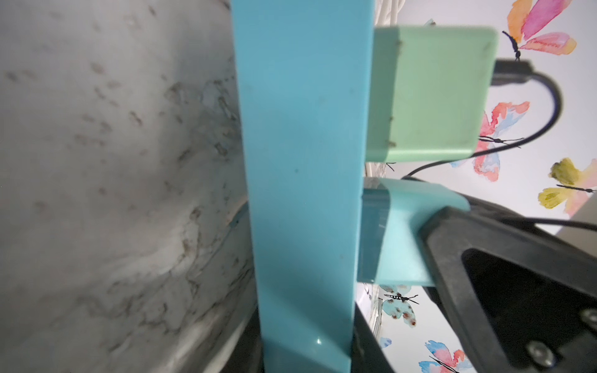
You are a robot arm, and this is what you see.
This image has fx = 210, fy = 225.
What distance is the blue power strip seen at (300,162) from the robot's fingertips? 2.8 inches
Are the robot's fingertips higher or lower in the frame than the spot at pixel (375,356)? higher
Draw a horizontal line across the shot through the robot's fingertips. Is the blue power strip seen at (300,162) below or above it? above
